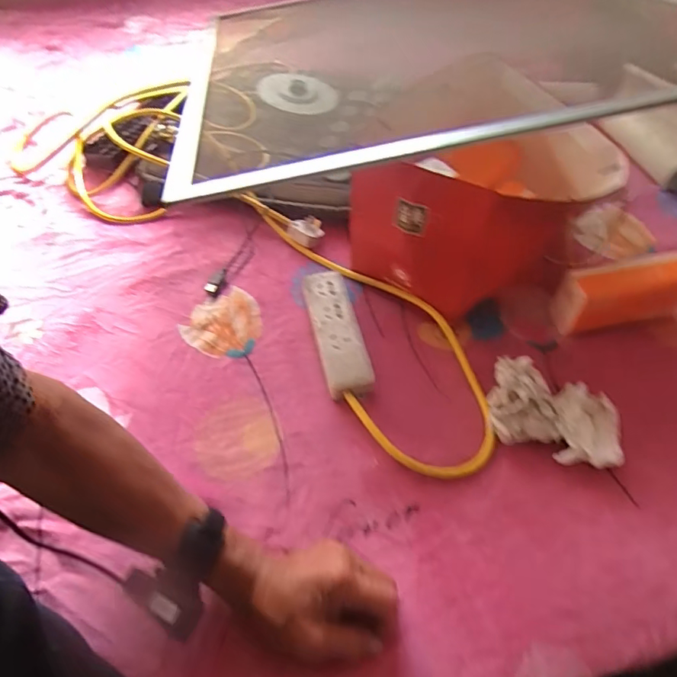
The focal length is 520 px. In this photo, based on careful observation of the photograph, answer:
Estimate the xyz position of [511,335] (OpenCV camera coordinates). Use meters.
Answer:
(0.224, -0.004, 0.669)

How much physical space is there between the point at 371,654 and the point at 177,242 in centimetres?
61.2

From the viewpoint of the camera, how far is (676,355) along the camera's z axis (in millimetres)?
652

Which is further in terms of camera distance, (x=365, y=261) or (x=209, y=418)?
(x=365, y=261)

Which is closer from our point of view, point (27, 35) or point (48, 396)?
point (48, 396)

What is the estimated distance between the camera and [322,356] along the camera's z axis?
2.085 feet

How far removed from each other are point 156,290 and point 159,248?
0.089 metres

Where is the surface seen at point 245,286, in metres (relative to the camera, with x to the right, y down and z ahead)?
(-0.134, -0.075, 0.741)

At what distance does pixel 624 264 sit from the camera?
0.649 metres

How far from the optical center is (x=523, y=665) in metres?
0.440

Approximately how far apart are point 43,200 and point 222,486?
0.621m

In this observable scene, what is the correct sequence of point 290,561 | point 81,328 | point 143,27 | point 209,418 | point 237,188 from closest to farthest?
point 290,561, point 237,188, point 209,418, point 81,328, point 143,27

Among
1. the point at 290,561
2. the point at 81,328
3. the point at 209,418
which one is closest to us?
the point at 290,561

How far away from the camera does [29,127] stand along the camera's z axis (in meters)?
1.014

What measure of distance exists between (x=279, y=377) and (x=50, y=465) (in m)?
0.286

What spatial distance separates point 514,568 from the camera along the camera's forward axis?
1.613 ft

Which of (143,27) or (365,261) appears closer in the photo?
(365,261)

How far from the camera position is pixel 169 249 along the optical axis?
78.7cm

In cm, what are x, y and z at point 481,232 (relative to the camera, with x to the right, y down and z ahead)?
(15.8, -11.7, 56.9)

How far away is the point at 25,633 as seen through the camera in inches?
16.36

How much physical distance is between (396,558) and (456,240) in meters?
0.350

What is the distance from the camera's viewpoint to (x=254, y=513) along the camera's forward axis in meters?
0.533

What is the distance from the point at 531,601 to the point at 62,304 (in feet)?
2.228
